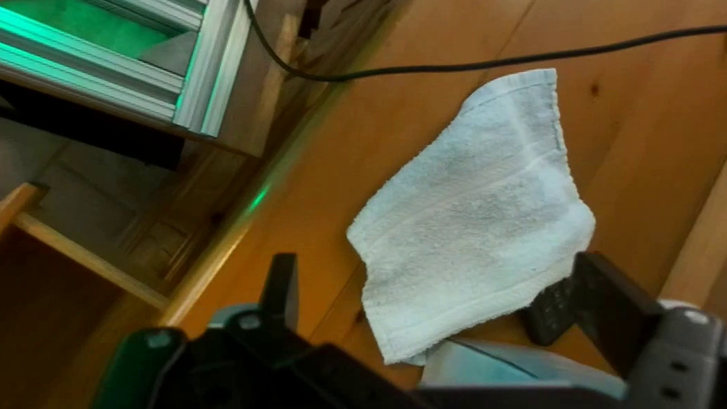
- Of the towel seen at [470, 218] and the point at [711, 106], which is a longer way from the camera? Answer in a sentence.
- The point at [711, 106] is further.
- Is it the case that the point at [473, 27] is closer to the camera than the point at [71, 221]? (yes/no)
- Yes
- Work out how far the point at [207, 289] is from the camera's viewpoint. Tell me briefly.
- Roughly 313 millimeters from the viewpoint.
